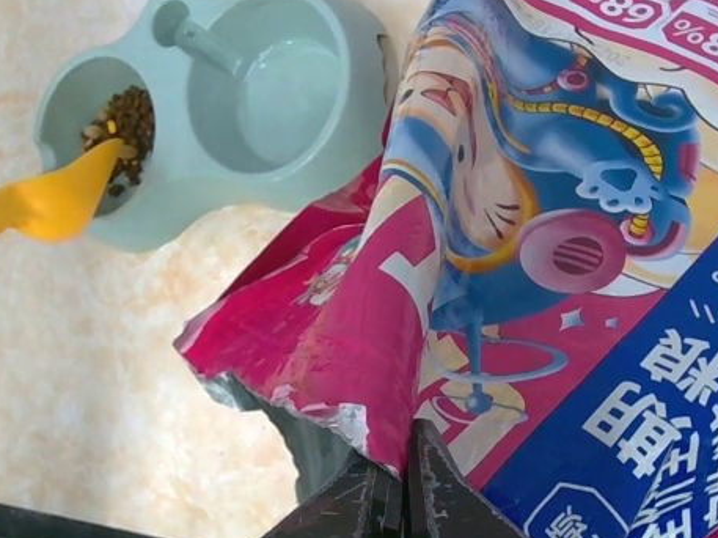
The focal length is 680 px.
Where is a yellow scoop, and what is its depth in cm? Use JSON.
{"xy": [44, 206], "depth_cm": 42.9}
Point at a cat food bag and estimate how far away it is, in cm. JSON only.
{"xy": [677, 235], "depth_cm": 19.7}
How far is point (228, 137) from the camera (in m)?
0.494
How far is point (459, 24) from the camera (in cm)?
19.7
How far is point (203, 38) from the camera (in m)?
0.478
